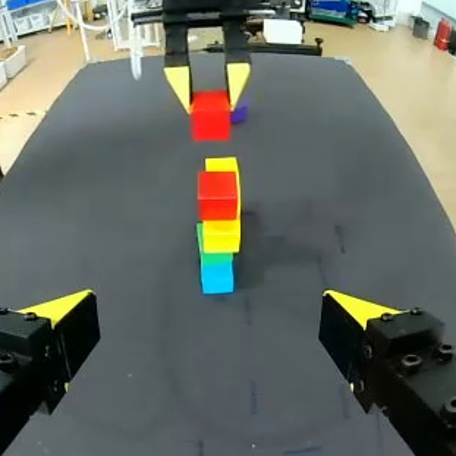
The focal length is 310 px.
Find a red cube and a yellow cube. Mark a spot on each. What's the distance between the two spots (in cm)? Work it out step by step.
Red cube: at (208, 103), depth ≈ 24.4 cm
Yellow cube: at (219, 233), depth ≈ 25.4 cm
Offset in the image plane ≈ 10.6 cm
Depth offset = 25.4 - 24.4 = 1.0 cm
Straight-line distance = √(offset in the image plane² + depth offset²) = √(10.6² + 1.0²) = 10.6 cm
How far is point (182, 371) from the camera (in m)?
0.243
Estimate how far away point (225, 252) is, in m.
0.280
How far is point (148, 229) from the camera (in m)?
0.356
